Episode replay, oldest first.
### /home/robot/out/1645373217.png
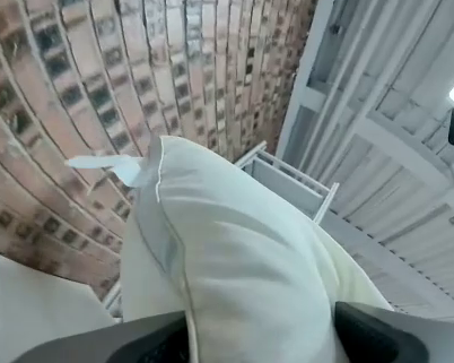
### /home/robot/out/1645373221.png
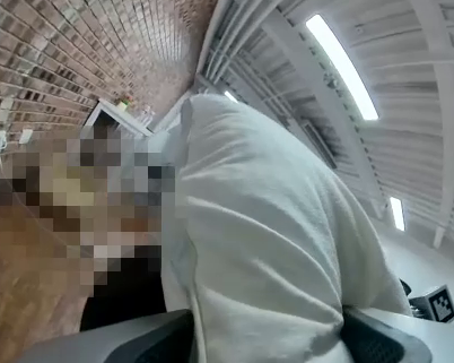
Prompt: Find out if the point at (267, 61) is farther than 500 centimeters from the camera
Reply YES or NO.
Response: NO

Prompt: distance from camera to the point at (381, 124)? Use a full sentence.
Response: The estimated depth of the point at (381, 124) from the camera is 189.3 centimeters.

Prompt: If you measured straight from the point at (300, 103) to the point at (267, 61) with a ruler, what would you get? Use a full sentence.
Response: In the real scene, the point at (300, 103) and the point at (267, 61) are separated by 101.1 centimeters, point to point.

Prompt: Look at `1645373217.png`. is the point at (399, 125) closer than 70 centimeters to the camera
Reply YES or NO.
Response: NO

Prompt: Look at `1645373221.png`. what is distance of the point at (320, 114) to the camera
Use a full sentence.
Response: Measured from the camera, the point at (320, 114) is 295.5 centimeters away.

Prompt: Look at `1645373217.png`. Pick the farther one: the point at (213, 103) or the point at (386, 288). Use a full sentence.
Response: Of the point at (213, 103) and the point at (386, 288), the one sitting further away is the point at (386, 288).

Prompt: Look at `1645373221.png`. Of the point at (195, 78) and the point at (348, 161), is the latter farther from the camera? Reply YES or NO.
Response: NO

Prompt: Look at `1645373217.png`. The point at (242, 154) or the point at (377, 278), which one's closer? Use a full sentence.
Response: From the camera's viewpoint, the closer of the point at (377, 278) and the point at (242, 154) is the point at (242, 154).

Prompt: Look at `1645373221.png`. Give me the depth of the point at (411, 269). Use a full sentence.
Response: The point at (411, 269) lies at roughly 198.9 centimeters from the camera.

